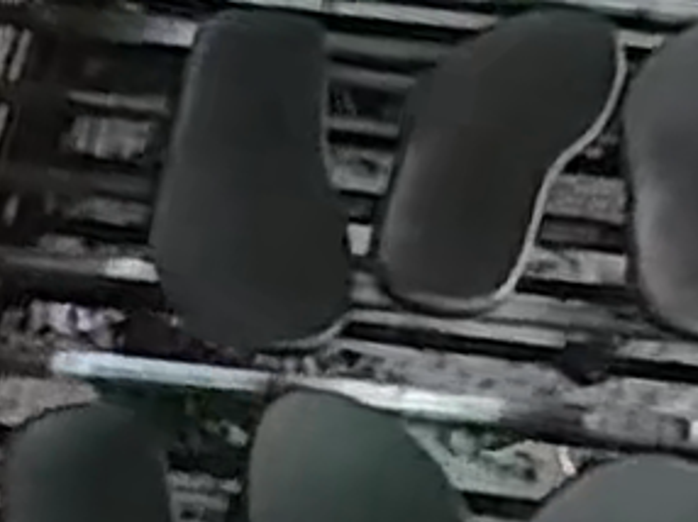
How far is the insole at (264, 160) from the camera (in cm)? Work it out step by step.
Endpoints: (223, 12), (266, 350)
Physical span ≈ 17.0 cm
Apparent span = √((266 − 223)² + (350 − 12)²) = 341 px
Focal length ≈ 1760 px
Depth = focal length × physical span ÷ apparent span = 1760 × 17.0 ÷ 341 = 87.7 cm
